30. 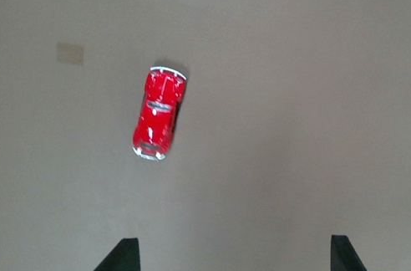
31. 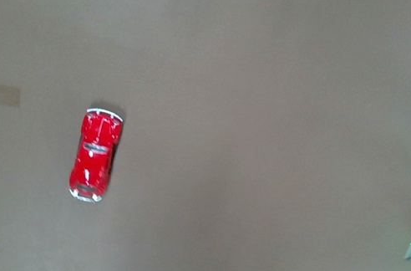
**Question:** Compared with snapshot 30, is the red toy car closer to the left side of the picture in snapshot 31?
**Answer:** yes

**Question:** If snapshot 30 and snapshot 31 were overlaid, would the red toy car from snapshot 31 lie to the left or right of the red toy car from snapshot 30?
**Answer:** left

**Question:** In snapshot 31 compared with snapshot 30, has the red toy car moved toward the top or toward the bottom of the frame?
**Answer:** toward the bottom

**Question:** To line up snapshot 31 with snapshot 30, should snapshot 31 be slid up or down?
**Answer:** up

